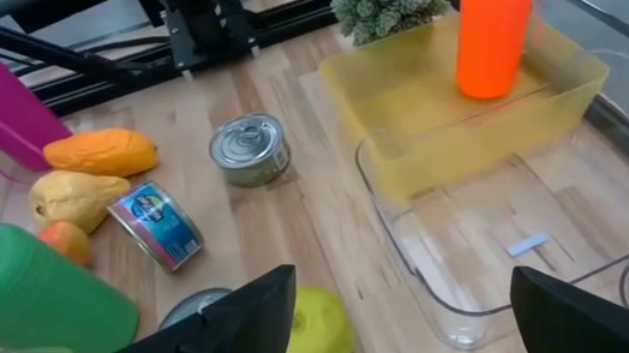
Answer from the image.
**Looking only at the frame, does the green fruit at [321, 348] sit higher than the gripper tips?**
No.

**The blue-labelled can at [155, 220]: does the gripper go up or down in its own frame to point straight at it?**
It's down in the gripper's frame.

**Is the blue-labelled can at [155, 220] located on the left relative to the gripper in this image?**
Yes

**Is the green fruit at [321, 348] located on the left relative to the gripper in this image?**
Yes

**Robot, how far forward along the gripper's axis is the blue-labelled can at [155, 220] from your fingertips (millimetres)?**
Around 216 millimetres forward.

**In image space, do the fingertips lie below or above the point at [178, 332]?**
In the camera image, the fingertips are above the point at [178, 332].

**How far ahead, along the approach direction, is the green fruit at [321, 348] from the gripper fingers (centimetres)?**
About 12.1 centimetres.

